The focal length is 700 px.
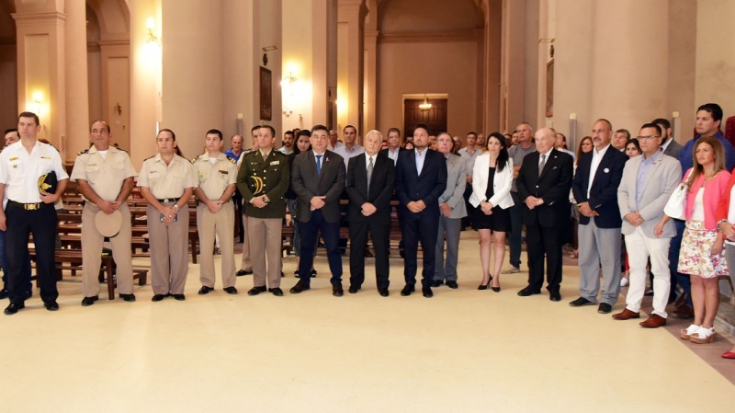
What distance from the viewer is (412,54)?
24672 millimetres

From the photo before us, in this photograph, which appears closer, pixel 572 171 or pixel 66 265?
pixel 572 171

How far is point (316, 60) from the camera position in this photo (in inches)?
607

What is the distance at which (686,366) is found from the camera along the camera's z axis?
4.66 metres

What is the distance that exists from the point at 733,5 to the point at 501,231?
3.47 m

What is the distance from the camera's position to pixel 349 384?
14.0 ft

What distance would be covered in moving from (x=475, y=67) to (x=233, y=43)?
1494 cm

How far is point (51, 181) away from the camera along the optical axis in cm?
613

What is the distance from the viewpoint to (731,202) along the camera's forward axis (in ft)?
15.7

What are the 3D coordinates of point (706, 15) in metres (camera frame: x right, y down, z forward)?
(3.80, -2.15, 7.85)

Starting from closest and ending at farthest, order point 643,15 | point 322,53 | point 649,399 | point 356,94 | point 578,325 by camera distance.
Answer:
point 649,399, point 578,325, point 643,15, point 322,53, point 356,94

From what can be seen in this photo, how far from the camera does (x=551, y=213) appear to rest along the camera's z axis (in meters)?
6.69

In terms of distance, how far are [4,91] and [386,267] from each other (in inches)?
792

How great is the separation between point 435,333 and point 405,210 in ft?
6.04

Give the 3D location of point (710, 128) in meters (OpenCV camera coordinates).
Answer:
(2.81, -0.64, 5.73)

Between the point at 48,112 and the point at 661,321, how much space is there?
1500 cm

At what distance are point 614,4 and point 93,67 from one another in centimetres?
1809

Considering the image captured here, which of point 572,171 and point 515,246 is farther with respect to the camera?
point 515,246

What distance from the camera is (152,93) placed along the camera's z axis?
42.1 ft

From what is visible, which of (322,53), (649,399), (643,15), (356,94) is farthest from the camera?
(356,94)

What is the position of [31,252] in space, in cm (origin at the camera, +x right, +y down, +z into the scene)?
(-341, 47, 709)

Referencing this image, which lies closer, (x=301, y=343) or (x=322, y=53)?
(x=301, y=343)

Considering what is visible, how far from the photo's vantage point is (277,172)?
22.6 feet
